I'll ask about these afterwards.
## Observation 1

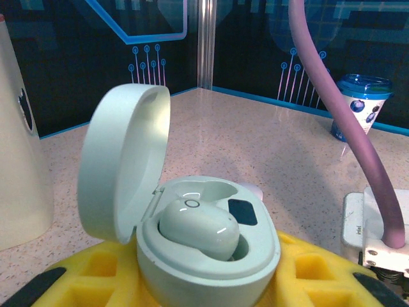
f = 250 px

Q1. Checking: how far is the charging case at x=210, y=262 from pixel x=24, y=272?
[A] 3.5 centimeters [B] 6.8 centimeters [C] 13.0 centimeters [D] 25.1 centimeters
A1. D

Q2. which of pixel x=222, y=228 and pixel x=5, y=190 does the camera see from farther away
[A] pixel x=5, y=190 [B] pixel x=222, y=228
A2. A

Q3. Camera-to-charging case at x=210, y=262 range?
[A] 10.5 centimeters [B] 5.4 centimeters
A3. B

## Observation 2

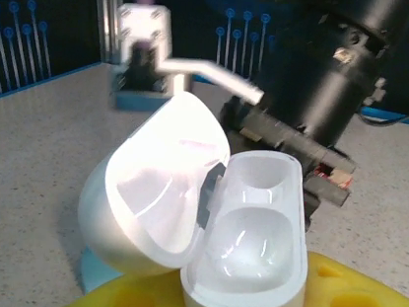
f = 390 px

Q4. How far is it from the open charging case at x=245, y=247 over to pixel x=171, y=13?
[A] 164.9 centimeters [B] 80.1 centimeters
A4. B

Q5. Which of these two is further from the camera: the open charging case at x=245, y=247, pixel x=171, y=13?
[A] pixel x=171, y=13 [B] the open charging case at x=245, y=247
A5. A

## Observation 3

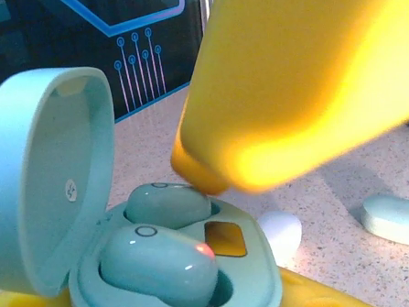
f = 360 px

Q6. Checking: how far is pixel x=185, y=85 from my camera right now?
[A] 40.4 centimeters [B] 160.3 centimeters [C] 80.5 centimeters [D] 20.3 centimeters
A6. C

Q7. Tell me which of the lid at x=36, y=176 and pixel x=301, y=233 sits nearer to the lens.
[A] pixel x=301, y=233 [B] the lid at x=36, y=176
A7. B

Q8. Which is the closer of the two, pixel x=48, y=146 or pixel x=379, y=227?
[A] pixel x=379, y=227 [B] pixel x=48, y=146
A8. B

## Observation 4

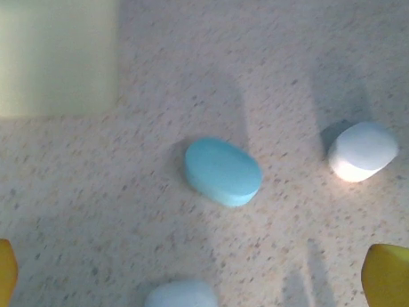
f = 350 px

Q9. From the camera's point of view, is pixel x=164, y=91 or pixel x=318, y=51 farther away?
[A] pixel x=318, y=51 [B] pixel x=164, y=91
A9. A

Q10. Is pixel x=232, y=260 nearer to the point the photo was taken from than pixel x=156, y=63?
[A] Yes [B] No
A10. A

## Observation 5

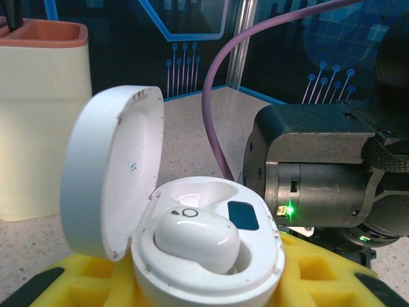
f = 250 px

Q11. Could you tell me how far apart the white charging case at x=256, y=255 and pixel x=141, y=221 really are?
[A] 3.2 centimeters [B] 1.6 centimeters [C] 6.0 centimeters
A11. A

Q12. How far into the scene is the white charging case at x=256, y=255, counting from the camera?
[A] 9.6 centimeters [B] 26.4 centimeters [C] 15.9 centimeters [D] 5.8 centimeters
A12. D

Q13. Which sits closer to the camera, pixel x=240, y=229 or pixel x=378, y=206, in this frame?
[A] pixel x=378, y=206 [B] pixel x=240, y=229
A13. B

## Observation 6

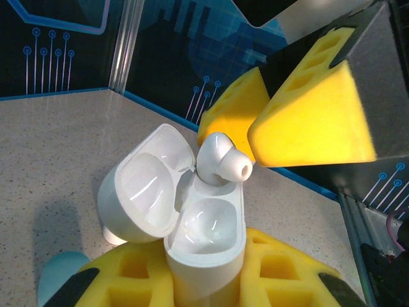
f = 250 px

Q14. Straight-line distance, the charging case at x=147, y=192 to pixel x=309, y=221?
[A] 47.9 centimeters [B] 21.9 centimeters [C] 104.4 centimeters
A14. A

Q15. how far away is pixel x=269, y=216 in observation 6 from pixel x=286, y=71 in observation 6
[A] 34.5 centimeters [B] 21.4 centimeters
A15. A

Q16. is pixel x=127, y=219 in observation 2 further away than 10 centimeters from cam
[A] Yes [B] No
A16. B

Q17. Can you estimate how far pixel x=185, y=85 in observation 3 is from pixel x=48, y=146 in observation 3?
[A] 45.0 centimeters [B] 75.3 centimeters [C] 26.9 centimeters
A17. B

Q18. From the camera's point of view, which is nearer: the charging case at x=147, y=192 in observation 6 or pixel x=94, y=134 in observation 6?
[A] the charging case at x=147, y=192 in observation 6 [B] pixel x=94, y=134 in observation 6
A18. A

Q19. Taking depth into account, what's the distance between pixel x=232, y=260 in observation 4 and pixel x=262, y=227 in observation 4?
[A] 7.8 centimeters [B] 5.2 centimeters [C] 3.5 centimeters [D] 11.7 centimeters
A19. C

